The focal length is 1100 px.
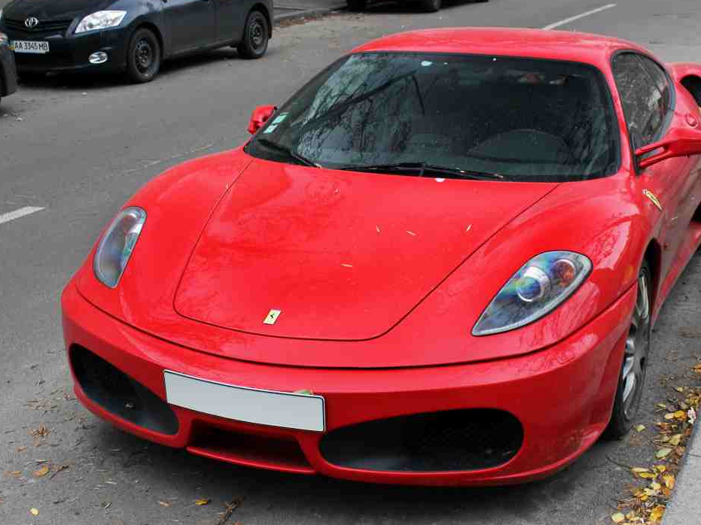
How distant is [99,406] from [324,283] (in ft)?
2.89

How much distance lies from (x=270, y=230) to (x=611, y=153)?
4.58 feet

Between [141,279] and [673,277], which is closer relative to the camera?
[141,279]

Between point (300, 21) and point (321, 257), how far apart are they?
16.6m

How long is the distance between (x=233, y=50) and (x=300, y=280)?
12769 mm

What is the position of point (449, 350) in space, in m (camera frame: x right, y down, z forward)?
(0.29, 0.26, 3.24)

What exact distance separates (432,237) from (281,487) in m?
0.97

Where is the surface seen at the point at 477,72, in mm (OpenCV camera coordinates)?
(536, -801, 4624)

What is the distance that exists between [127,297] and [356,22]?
16.6 meters

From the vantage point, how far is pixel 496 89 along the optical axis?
14.9 ft

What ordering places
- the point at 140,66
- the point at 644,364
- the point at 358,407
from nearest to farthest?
the point at 358,407, the point at 644,364, the point at 140,66

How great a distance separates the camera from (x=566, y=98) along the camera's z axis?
448cm

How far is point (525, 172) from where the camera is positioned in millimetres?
4180

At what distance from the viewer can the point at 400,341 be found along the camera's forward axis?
3.27 metres

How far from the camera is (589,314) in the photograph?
3427mm

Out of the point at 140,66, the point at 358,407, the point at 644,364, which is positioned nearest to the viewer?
the point at 358,407

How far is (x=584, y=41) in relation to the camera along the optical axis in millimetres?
4950

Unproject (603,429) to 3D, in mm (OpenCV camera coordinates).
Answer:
(837, 552, 3616)

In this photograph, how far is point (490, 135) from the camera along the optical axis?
14.3 feet

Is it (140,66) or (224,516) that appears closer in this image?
(224,516)

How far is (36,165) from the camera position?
8.77 meters

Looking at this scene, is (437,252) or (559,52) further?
(559,52)

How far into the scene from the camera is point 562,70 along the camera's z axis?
4596 mm
